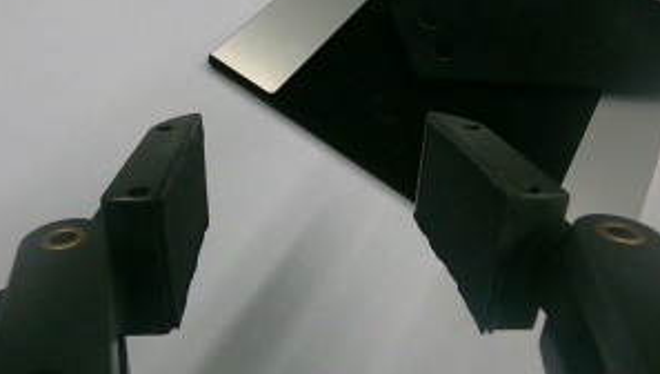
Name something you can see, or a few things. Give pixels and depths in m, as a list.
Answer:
- plate [392, 101]: 0.188 m

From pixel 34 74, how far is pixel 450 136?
0.142 metres

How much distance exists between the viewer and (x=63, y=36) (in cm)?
16.8

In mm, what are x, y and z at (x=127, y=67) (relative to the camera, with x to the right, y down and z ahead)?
(-74, -43, 168)

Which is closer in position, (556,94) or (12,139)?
(12,139)

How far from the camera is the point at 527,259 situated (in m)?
0.084

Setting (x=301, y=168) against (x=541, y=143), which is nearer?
(x=301, y=168)

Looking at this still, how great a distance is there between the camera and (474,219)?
0.091 meters

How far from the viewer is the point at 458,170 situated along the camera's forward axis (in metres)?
0.097

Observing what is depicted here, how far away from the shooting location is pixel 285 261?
148mm

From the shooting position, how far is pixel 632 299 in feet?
0.213

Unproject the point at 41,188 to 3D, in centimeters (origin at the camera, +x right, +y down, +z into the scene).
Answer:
(-8.8, 0.0, 14.0)

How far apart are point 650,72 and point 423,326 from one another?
0.158 metres

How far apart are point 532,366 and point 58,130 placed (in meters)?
0.166

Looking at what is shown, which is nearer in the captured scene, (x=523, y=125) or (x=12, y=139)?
(x=12, y=139)

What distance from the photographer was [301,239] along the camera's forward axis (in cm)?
15.3

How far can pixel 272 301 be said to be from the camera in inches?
5.55

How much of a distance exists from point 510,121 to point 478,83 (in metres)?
0.020
